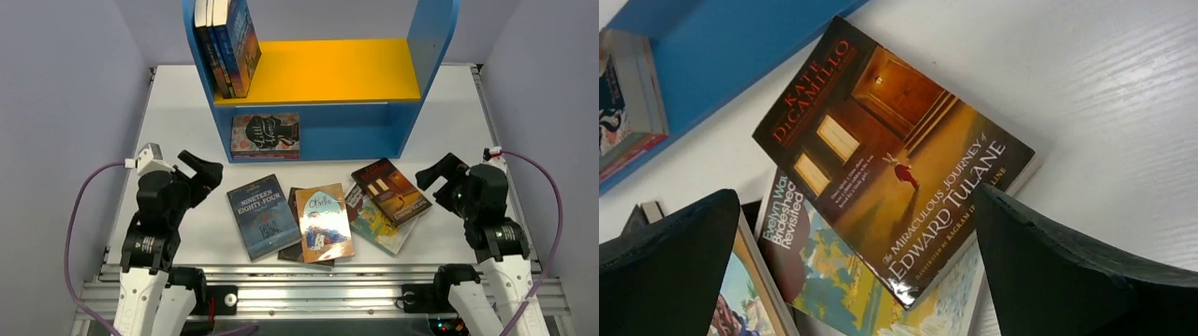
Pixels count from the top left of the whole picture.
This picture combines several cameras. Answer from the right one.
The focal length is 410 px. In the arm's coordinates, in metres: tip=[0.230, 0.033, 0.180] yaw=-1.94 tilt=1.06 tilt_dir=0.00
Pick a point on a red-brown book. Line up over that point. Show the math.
Red-brown book: at (887, 150)
Going straight down, the gripper lands at: (969, 185)
Gap right in the image ≈ -0.059 m
Gap up in the image ≈ 0.024 m
Image right, in the arm's axes = (cos(yaw), sin(yaw)) = (cos(-1.94), sin(-1.94)) = (-0.361, -0.933)
Image up, in the arm's axes = (-sin(yaw), cos(yaw)) = (0.933, -0.361)
Move = gap right * image right + gap up * image up = -0.059 * (-0.361, -0.933) + 0.024 * (0.933, -0.361) = (0.044, 0.046) m
Goal = tip + move = (0.230, 0.033) + (0.044, 0.046) = (0.274, 0.079) m
Distance to move = sqrt(0.044^2 + 0.046^2) = 0.064 m
Lined up to begin with (within 0.02 m)? 0.064 >= 0.02, so no
